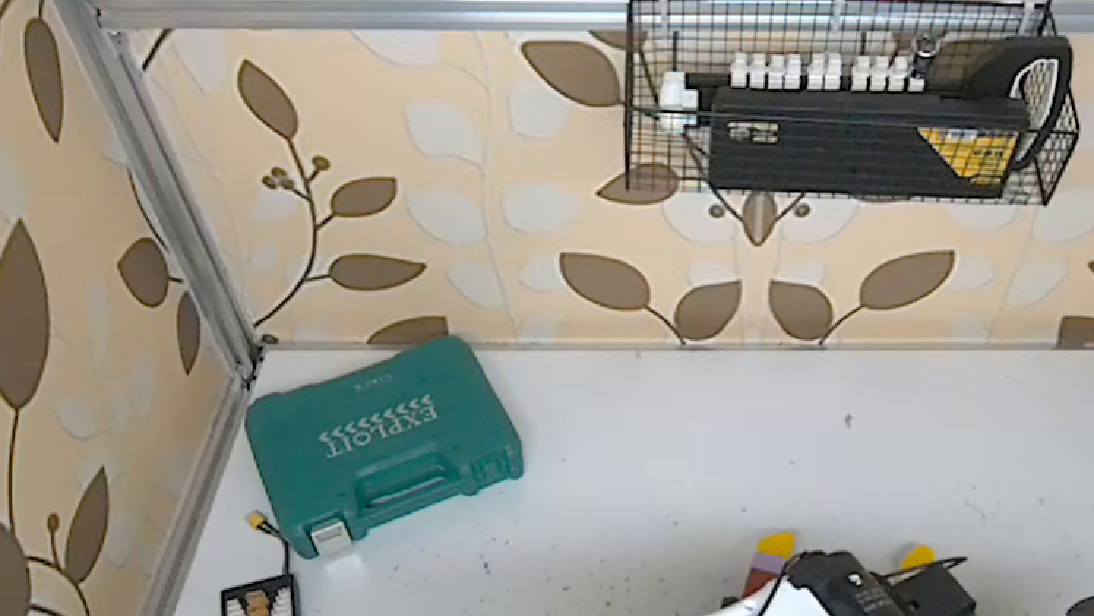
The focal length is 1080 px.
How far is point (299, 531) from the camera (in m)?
1.021
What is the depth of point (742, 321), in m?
1.237
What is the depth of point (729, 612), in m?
0.586
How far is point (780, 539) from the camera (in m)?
1.046
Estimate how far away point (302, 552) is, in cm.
104.1
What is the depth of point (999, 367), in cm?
122.5
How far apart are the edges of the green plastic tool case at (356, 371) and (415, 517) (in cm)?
18.0
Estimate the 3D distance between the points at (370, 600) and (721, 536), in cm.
34.6
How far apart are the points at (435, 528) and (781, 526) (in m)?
0.346
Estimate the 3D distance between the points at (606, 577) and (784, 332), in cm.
38.2
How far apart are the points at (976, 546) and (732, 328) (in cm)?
37.9
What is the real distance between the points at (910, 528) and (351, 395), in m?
0.591
